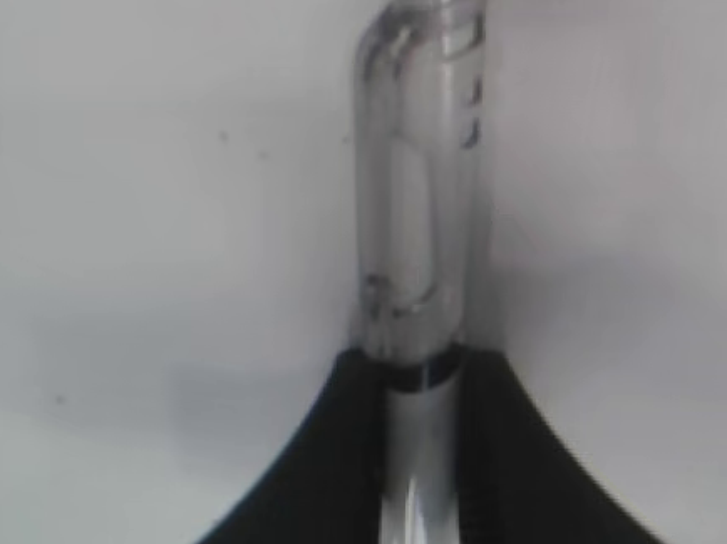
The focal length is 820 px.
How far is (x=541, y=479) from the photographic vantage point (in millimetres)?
85

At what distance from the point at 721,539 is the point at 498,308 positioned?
5.0 centimetres

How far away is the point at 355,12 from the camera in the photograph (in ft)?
0.321

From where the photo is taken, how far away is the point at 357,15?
98 millimetres

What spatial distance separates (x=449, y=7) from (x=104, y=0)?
0.144 ft

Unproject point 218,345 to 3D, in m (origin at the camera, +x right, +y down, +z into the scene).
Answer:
(-0.021, 0.011, 0.123)

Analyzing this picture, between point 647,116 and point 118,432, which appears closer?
point 647,116

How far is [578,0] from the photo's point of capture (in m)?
0.093

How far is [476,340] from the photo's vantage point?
0.380 feet

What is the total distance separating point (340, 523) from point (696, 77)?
2.51 inches

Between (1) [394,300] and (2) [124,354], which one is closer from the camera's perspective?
(1) [394,300]

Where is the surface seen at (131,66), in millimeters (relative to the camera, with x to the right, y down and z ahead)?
(-30, -27, 106)

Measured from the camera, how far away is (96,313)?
12.5cm

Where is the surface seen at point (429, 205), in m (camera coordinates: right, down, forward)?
(0.008, -0.008, 0.101)

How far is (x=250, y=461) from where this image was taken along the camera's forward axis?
0.435 feet

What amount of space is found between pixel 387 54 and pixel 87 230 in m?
0.052

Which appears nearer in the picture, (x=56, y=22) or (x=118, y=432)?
(x=56, y=22)

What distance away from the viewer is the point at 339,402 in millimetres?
103

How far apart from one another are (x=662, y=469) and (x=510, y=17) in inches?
2.70

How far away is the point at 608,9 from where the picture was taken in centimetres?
9.3

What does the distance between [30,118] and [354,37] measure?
0.046 meters
